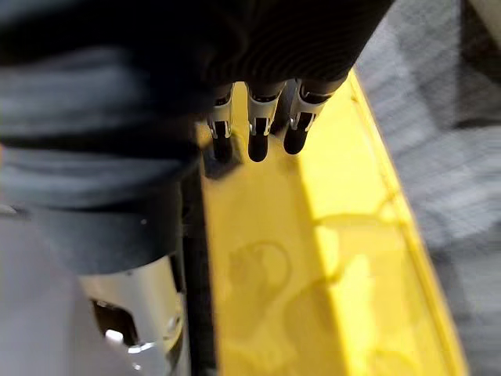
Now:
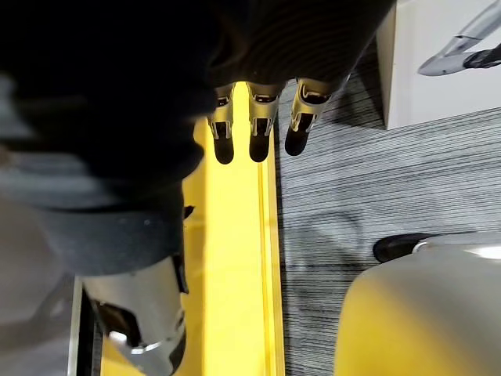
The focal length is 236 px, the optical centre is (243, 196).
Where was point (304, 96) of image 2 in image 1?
on the gripper
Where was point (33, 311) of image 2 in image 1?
out of view
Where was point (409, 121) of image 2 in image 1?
out of view
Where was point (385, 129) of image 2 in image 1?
out of view
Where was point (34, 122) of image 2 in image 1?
on the gripper
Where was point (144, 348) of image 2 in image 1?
on the gripper
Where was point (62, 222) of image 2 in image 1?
on the gripper
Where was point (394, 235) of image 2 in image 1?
out of view
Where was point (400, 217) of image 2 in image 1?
out of view
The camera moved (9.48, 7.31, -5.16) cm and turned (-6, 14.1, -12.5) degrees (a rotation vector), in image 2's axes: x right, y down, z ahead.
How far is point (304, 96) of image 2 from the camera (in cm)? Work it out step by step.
In image 1: it moves with the camera, so can't triangulate
Depth by eye ≈ 11.6 cm
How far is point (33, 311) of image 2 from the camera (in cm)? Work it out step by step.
In image 1: out of view, so can't triangulate
Depth by eye ≈ 71.9 cm
